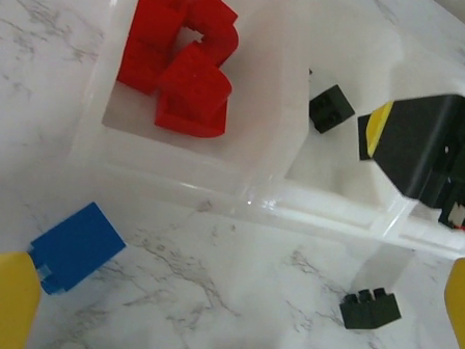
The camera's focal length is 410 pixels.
Side of the blue lego seen at x=83, y=242 with respect to the end effector: left or right?
Left

Along the gripper's forward direction, how far do the fingertips have left to the blue lego seen at x=83, y=242?
About 9.4 centimetres

